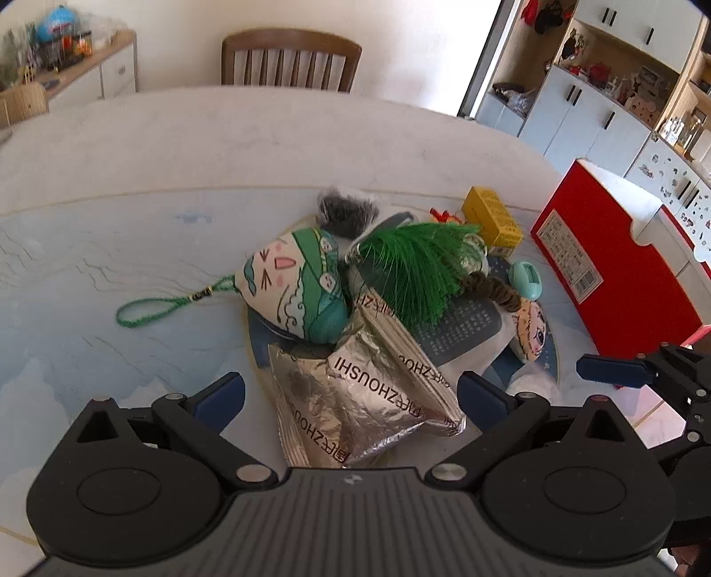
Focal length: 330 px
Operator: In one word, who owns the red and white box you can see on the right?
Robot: Unknown
Operator: How far does the camera sit from the point at (422, 284), in meters? No need to be exact. Leave out the unit.
Robot: 0.16
Operator: The point at (230, 318) vs the silver foil packet at (356, 400): is the first one farther from the camera?
Robot: Yep
Operator: In terms of distance from the camera, by what margin does the point at (430, 158) exceed the green tassel at (418, 266), in meters? No need to be exact. Leave out the unit.
Robot: 0.23
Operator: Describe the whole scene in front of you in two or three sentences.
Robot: A pile of small items sits on a pale table, including a shiny foil packet with printed lettering, a patterned white and green pouch with a cord loop, a bright green tassel and a small yellow box. My black gripper reaches in from the bottom of the view, with a red and white box and another black device on the right. Behind the table are a wooden chair, white cabinets and shelves of assorted items.
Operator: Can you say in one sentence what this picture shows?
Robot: It shows my black gripper in front of a foil packet and a heap of small colorful items on a table in a room with a wooden chair and white cabinets.
Operator: What's the camera depth reading for the tabletop at (267, 147), in meters? No need to be exact. Leave out the unit.
Robot: 0.33
